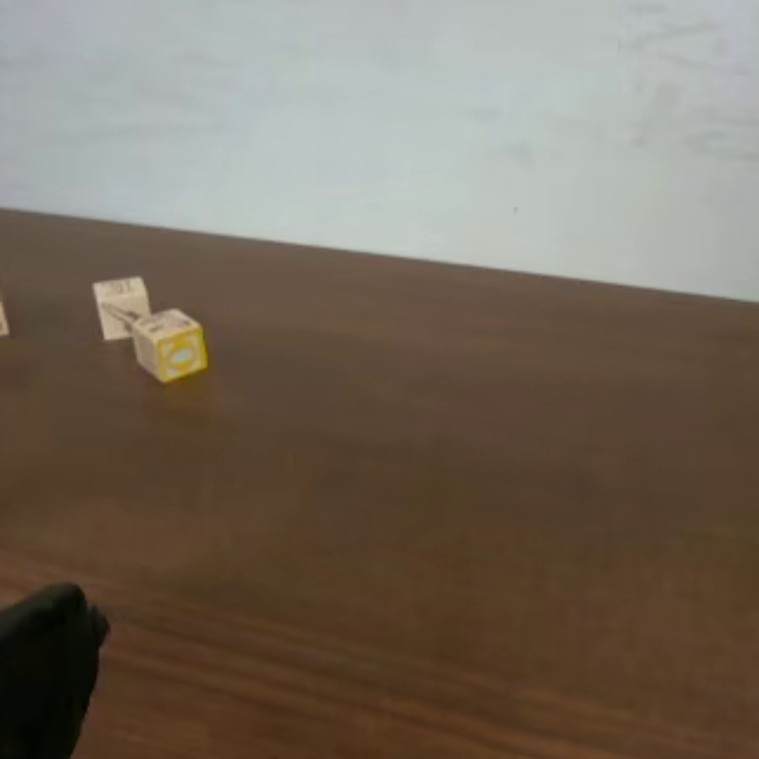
(1) From fingertips to the yellow-faced block located at 166,333, what's the distance? Round it.
Solution: 40 cm
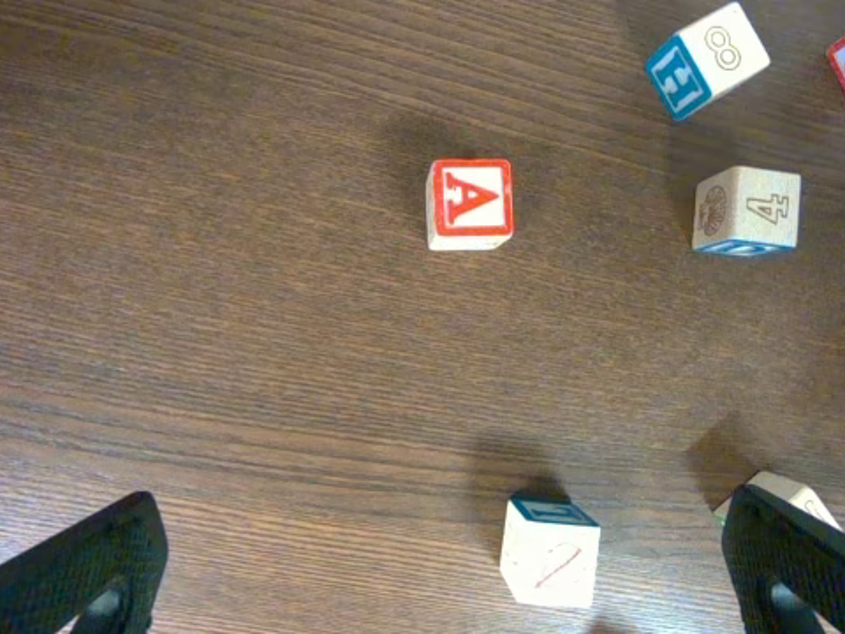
(2) From fingertips to the top block located at 712,55, what's the distance? Round it.
Solution: 22 cm
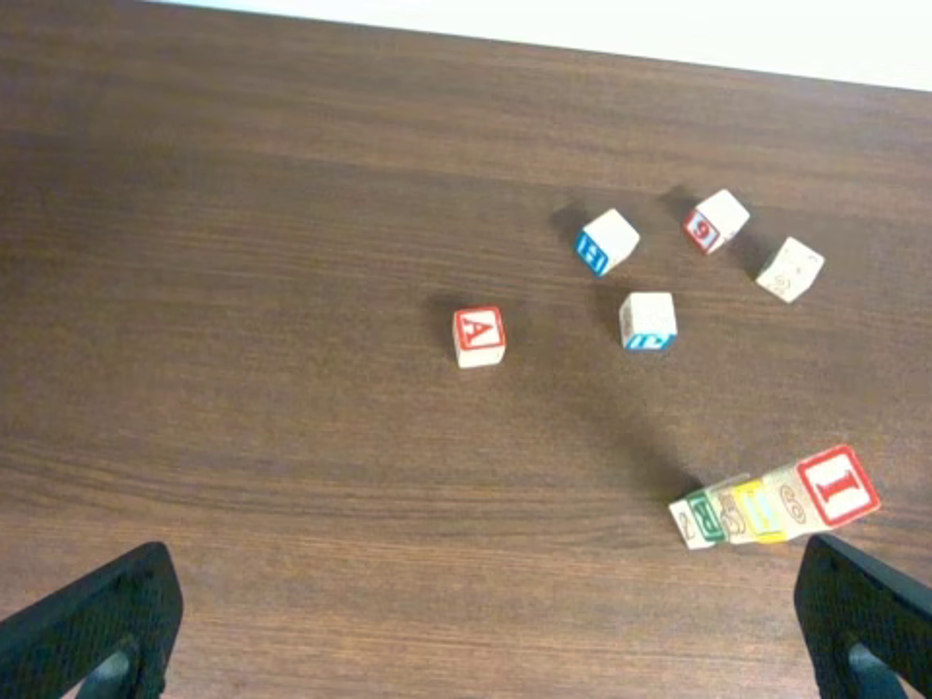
(3) From fingertips to the top block located at 610,235, what's the distance? Round it.
Solution: 39 cm
